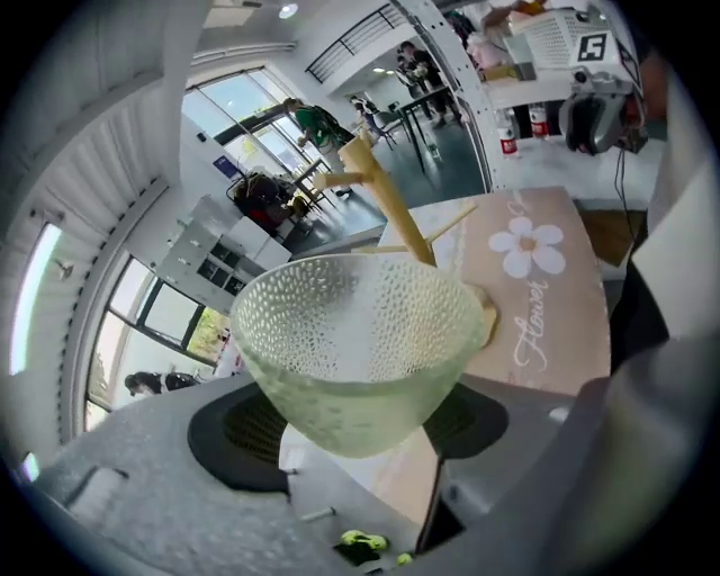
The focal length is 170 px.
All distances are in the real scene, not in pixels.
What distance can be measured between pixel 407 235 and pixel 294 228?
137.51 inches

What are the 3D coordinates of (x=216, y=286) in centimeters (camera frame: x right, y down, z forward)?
(-202.5, 0.5, 203.2)

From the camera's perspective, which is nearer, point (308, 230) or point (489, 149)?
point (489, 149)

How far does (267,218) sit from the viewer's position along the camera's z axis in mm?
2774

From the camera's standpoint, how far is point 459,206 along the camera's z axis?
0.460m

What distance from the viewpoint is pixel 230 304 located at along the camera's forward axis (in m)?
2.161

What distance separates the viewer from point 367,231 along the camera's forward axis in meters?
1.862

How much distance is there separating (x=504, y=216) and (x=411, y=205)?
1.534 m

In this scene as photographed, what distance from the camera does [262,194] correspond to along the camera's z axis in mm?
2436

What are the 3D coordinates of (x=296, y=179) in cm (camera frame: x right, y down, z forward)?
(-127.7, -223.5, 310.3)

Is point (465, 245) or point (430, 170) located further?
point (430, 170)

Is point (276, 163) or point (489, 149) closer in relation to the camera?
point (489, 149)

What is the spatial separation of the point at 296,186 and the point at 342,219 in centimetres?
169.9

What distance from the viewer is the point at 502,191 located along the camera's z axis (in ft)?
1.257

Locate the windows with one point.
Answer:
(242, 106)

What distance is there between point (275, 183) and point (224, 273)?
175.4cm

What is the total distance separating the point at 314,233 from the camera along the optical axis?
9.291 ft

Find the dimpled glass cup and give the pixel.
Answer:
(354, 348)

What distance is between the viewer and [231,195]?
93.19 inches
